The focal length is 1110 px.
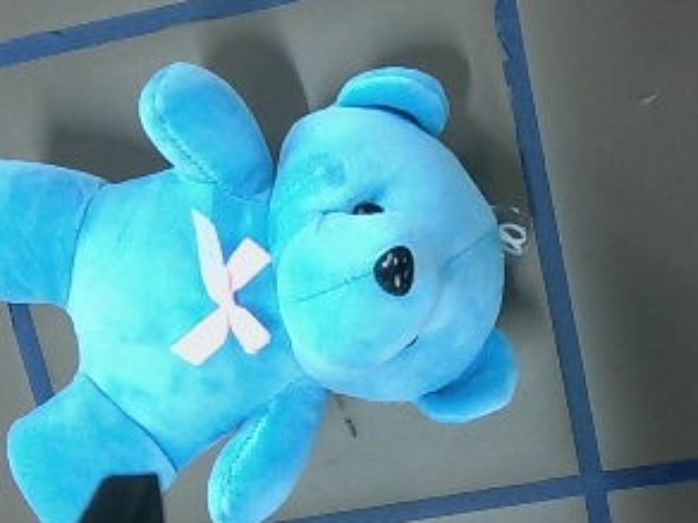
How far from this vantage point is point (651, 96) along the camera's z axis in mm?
443

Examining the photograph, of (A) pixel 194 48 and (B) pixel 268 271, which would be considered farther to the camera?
(A) pixel 194 48

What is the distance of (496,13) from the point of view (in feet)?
1.461

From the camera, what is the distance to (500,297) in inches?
16.93

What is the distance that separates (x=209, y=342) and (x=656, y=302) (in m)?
0.185

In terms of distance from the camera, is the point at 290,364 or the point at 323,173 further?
the point at 290,364

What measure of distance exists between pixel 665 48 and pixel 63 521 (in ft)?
0.987

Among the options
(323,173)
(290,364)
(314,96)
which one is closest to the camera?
(323,173)

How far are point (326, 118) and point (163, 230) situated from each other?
75 mm

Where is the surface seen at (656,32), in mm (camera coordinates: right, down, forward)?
(124, -93, 438)

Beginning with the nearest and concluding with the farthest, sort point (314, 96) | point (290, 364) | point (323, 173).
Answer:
point (323, 173)
point (290, 364)
point (314, 96)

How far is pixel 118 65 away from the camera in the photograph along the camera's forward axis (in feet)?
1.551

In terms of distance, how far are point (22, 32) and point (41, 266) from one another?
0.108m

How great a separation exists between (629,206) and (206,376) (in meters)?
0.184

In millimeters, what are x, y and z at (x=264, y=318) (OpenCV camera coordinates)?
(-32, 22, 422)

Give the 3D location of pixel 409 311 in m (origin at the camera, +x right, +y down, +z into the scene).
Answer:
(0.021, 0.018, 0.388)

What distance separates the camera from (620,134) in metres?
0.447

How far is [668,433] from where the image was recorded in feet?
1.529

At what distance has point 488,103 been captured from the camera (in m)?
0.451

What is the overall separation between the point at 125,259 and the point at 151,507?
29.7 centimetres

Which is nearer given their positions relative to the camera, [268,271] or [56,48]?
[268,271]

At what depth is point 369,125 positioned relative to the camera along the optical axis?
1.356 feet

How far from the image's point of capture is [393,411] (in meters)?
0.483
